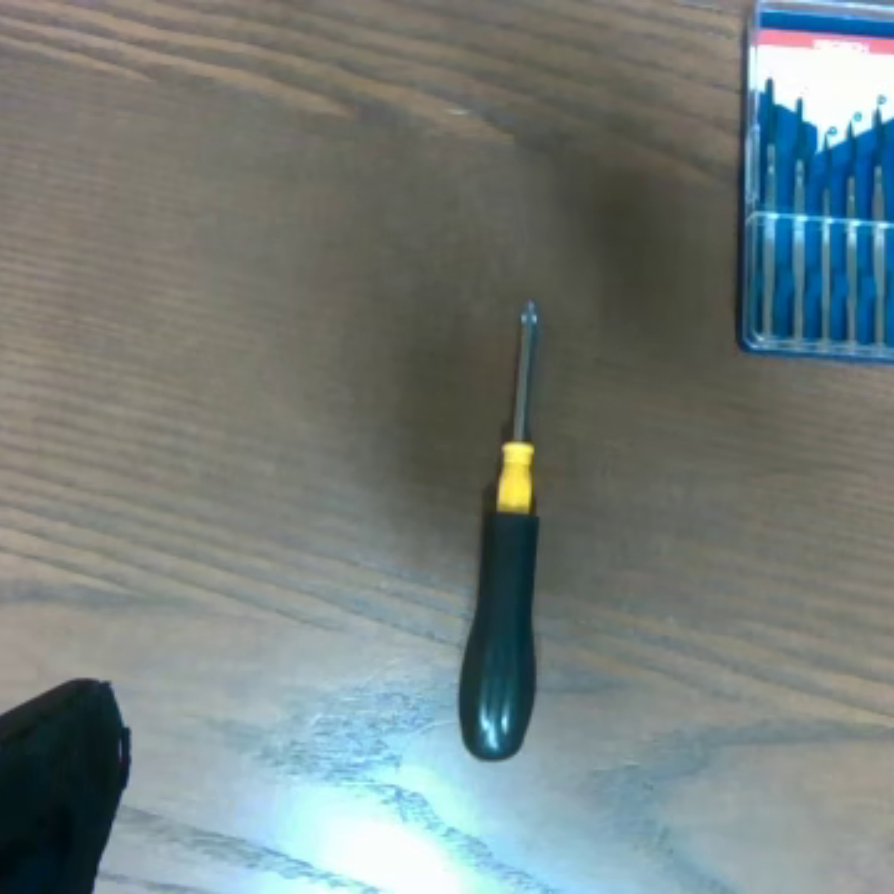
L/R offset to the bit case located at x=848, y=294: 11.5 centimetres to the right
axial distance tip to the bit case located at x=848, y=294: 20.5 centimetres
